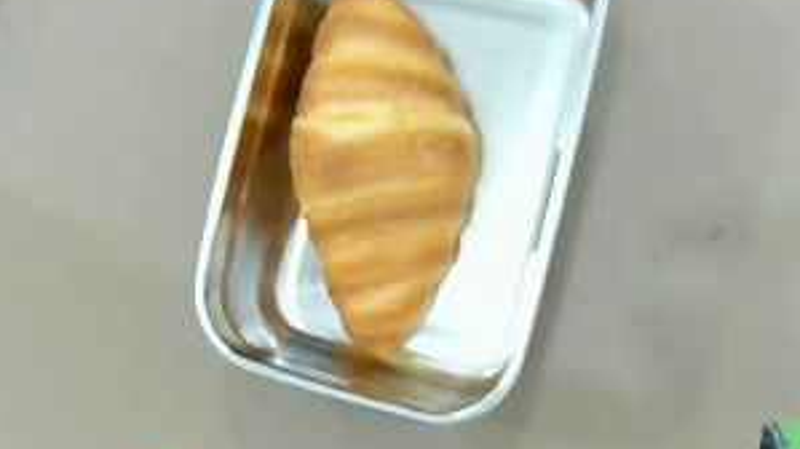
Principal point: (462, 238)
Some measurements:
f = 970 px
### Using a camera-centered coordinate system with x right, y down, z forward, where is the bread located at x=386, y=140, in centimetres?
(-2.7, -3.6, 35.0)

